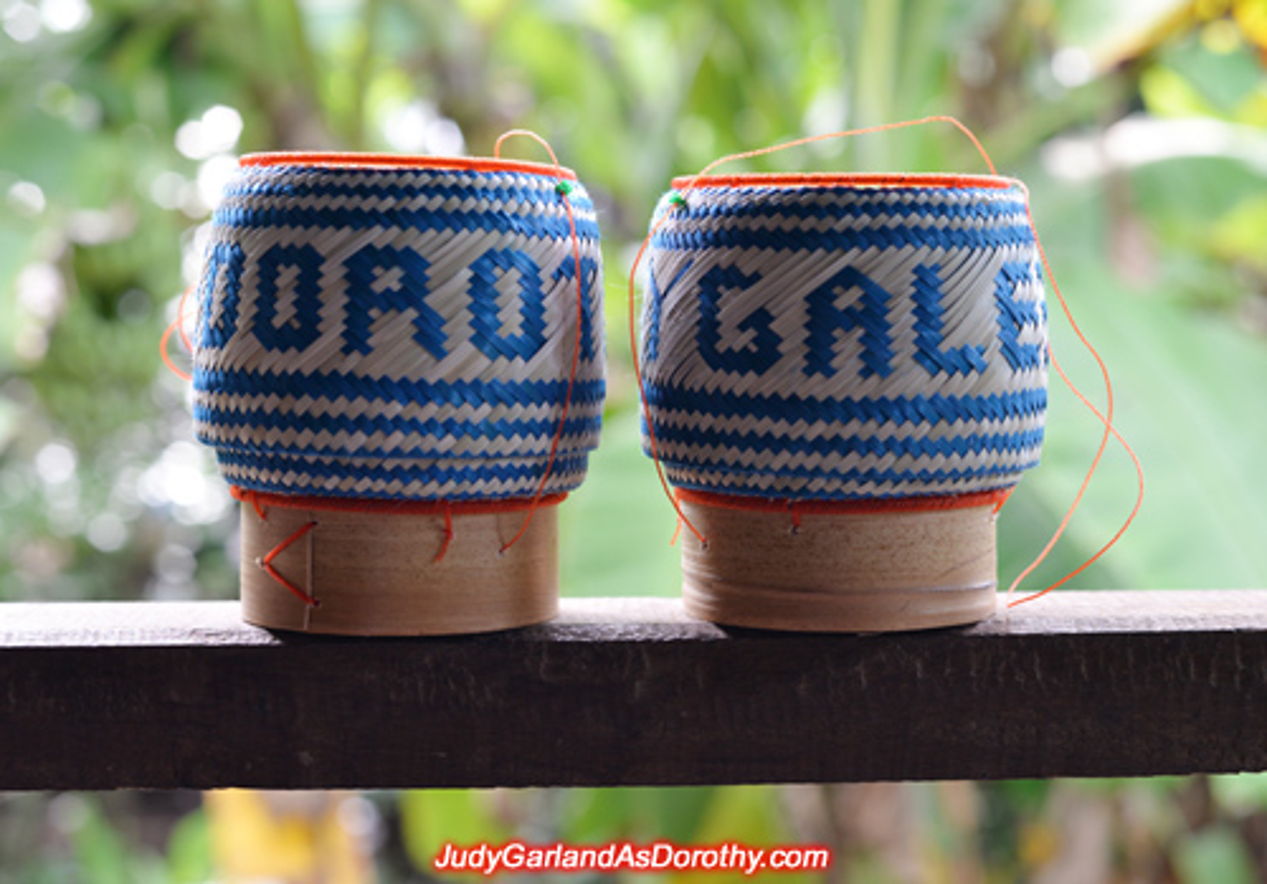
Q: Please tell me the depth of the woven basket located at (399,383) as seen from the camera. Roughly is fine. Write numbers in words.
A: Four hundred fifty-eight millimetres.
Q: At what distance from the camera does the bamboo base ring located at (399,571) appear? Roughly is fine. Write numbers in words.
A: Four hundred seventy-eight millimetres.
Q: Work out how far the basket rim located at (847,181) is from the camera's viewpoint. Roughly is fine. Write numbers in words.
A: Four hundred seventy-one millimetres.
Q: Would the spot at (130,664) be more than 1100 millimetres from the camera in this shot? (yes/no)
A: No.
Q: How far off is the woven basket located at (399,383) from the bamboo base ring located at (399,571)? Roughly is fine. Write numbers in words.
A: Forty-eight millimetres.
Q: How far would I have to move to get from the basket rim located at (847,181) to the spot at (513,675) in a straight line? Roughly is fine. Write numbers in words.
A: One hundred forty millimetres.
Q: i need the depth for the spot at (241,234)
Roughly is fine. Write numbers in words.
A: Four hundred seventy-three millimetres.
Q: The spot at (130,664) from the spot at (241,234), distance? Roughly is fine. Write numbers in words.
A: One hundred five millimetres.
